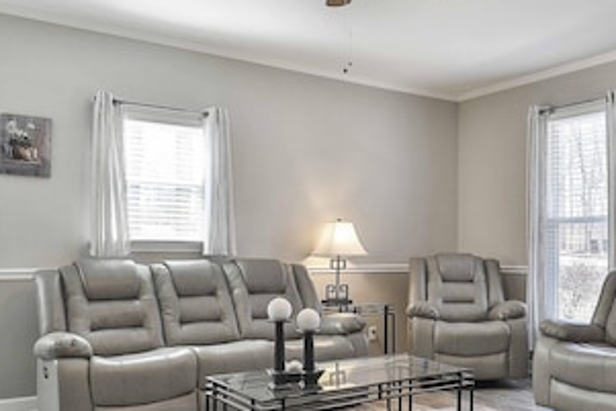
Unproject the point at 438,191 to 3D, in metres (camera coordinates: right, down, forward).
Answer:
(1.29, -0.13, 6.24)

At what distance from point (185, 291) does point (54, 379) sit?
1.14 metres

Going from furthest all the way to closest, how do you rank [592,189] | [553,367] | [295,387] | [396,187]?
1. [396,187]
2. [592,189]
3. [553,367]
4. [295,387]

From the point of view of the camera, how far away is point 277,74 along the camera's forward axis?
5401 millimetres

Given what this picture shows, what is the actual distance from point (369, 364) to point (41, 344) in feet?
5.68

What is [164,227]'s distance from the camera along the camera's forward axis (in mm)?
4779

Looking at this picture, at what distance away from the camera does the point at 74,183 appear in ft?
14.8

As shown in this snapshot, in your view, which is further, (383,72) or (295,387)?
(383,72)

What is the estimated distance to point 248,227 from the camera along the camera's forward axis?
202 inches

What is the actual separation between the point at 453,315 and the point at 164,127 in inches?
102

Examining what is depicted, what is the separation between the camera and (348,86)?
19.0 feet

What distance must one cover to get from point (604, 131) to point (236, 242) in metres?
2.98

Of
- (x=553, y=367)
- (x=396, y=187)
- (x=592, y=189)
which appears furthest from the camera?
(x=396, y=187)

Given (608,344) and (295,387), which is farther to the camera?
(608,344)

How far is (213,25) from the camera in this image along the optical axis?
459 cm

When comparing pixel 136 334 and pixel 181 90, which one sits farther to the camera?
pixel 181 90

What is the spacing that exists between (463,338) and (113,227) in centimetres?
262

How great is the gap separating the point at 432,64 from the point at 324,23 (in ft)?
4.24

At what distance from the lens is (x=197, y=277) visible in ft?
14.7

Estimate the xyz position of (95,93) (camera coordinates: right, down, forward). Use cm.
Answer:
(-143, -75, 464)

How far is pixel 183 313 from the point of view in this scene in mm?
4316

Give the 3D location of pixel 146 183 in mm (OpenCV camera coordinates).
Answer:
(-1127, -144, 4735)

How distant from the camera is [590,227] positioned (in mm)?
4939
